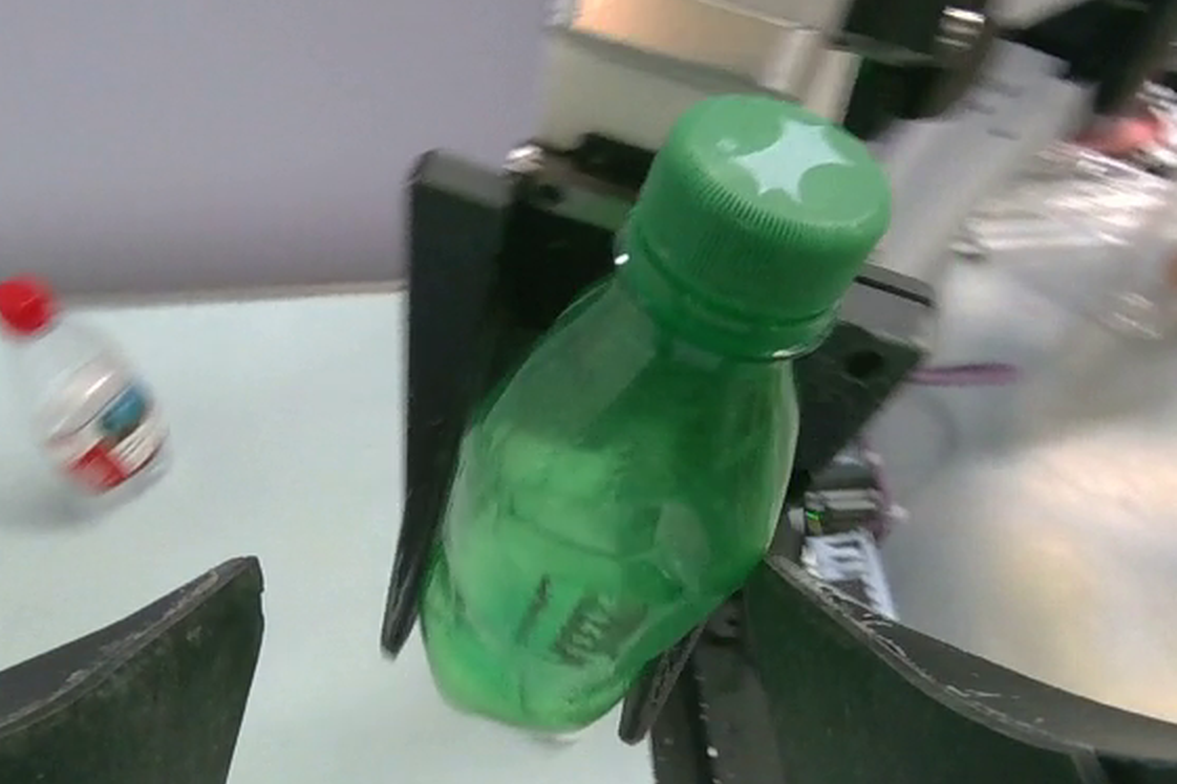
The span of the green bottle from edge to edge is 4.4 centimeters.
Seen from the camera, of the green bottle and the red cap at (24,300) the further one is the red cap.
The green cap at (760,212) is roughly 2.6 centimeters across.
The true width of the red cap at (24,300) is 3.2 centimeters.
